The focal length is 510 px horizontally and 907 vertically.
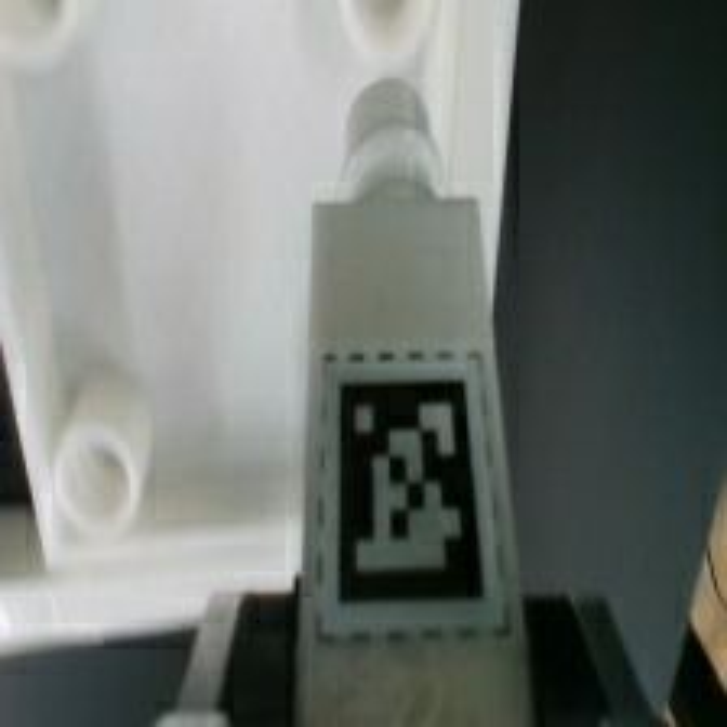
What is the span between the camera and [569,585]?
301mm

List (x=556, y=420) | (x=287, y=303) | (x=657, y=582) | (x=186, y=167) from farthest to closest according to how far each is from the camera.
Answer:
(x=657, y=582) → (x=556, y=420) → (x=287, y=303) → (x=186, y=167)

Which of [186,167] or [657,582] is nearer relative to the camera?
[186,167]

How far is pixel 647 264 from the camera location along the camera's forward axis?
24.7 cm

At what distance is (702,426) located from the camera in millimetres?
280

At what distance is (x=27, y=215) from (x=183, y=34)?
0.244 ft

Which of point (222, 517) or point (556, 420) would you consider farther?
point (556, 420)

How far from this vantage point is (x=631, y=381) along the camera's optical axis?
0.27m

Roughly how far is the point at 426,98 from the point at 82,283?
14.6 centimetres

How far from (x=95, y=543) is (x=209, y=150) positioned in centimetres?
10.7

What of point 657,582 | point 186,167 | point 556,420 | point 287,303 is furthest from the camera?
point 657,582

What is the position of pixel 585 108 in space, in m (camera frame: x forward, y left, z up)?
(0.221, -0.093, 0.060)

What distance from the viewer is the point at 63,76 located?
188mm

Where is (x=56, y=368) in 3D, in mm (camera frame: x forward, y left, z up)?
(217, 131, -2)

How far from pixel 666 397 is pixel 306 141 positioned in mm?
202

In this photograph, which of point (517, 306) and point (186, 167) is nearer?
point (186, 167)

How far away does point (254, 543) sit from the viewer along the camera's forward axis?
0.23 meters

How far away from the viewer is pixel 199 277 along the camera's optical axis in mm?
216

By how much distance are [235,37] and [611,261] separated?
178mm

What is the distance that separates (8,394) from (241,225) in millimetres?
109

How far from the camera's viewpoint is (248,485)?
0.24 metres

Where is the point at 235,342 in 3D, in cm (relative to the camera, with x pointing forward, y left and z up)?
(22.6, 5.9, 0.4)

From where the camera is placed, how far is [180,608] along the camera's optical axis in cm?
22.9
